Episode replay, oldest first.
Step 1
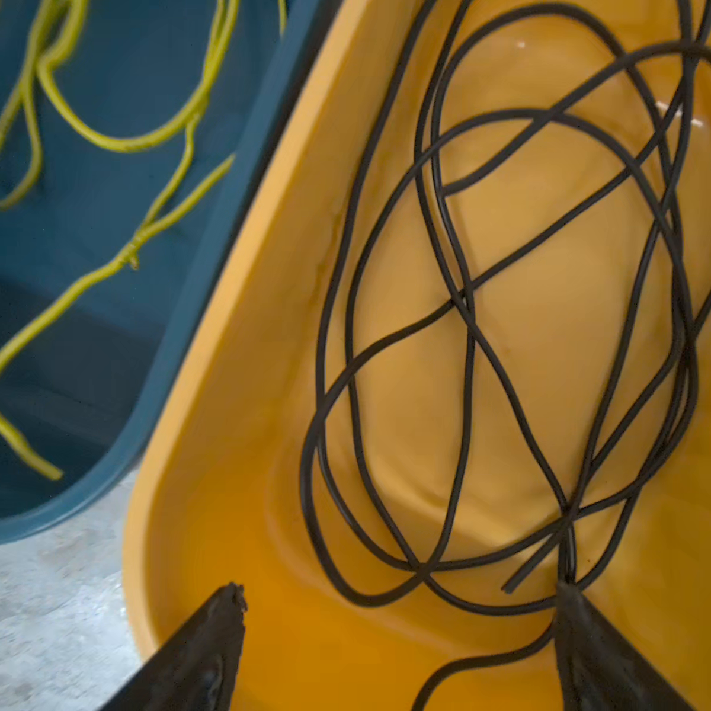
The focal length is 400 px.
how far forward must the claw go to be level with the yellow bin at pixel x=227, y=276 3.8 cm
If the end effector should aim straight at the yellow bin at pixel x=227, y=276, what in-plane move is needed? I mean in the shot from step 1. left 4.0 cm and up 6.5 cm
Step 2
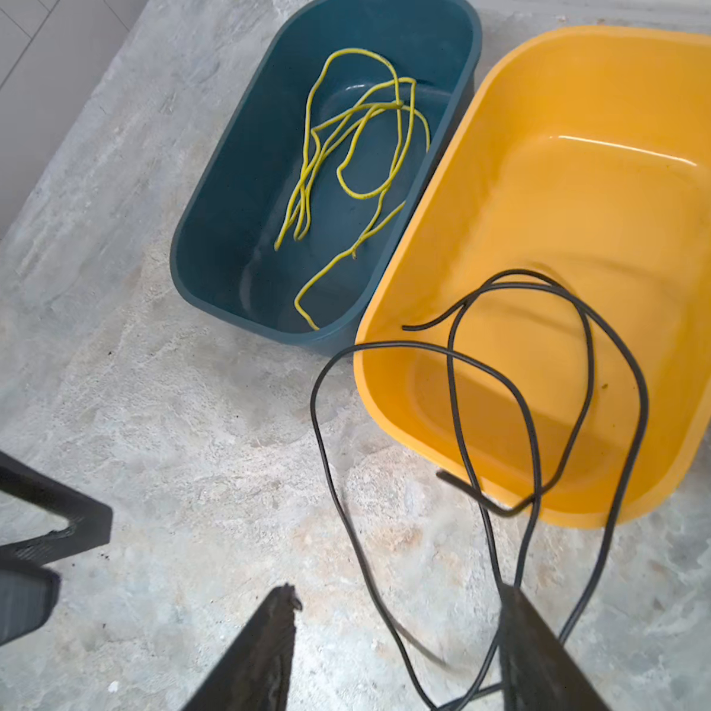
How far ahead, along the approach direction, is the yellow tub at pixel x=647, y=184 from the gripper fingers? 21.9 cm
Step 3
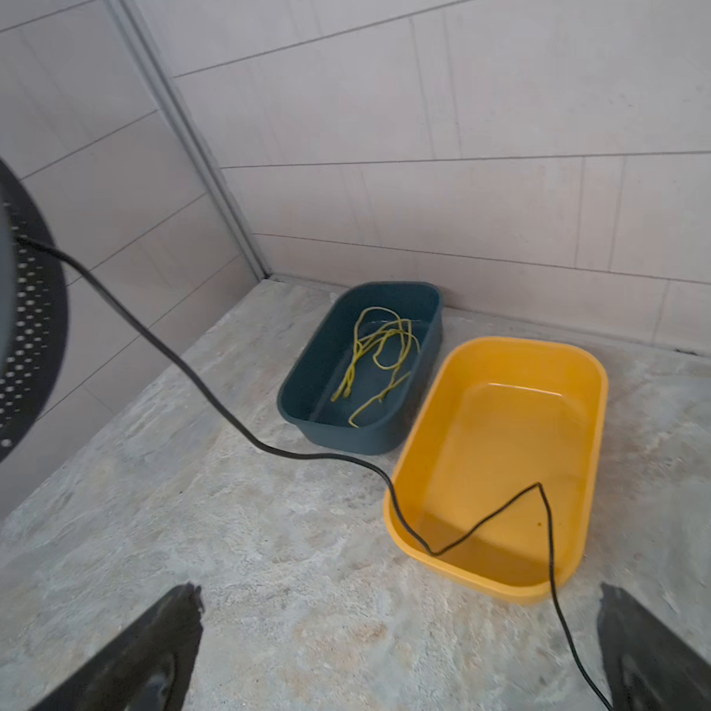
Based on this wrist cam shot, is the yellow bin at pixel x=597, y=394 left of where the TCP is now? no
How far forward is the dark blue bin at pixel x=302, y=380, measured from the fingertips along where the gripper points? 40.2 cm
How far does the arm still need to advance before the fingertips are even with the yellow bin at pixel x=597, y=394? 26.4 cm
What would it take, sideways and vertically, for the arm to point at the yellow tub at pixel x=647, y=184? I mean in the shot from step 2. right 16.6 cm and up 7.8 cm
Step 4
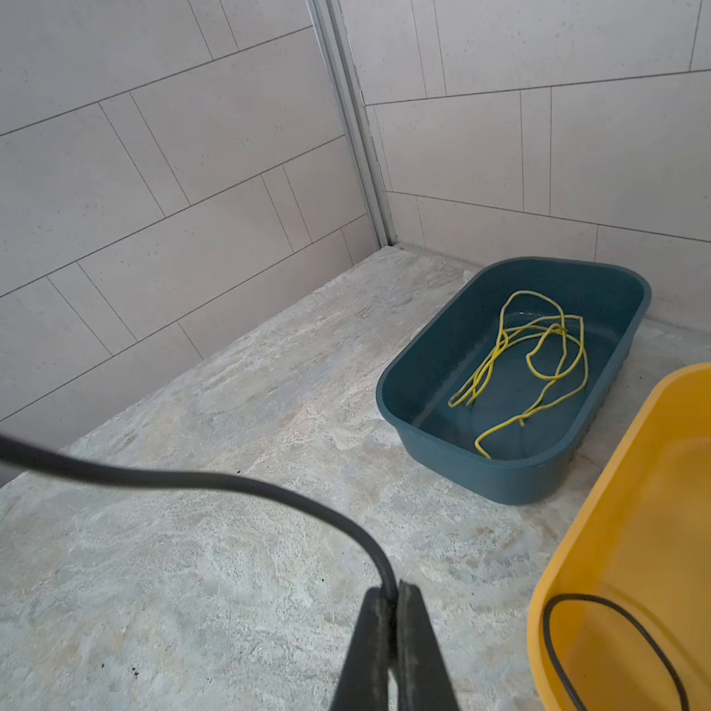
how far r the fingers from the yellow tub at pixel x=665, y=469 27.5 cm
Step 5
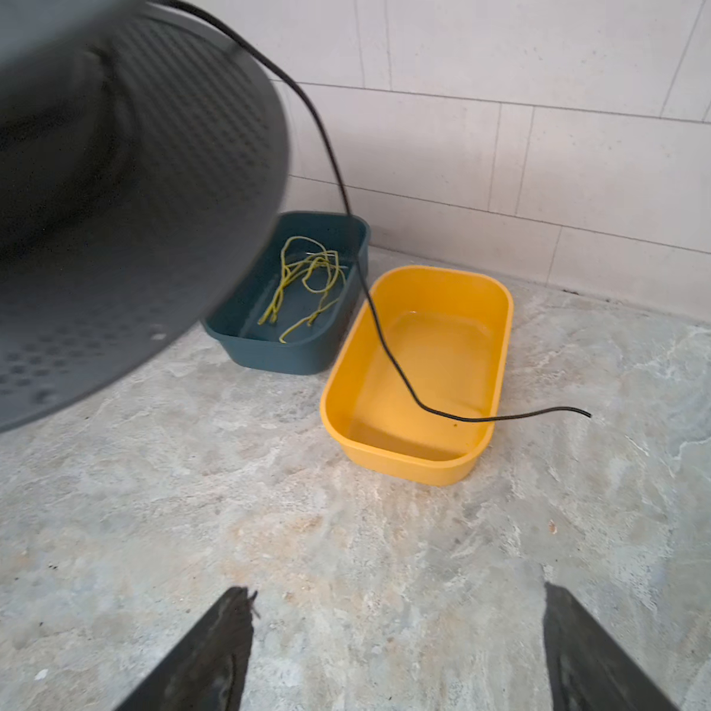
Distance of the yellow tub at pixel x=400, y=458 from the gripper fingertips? 24.7 cm
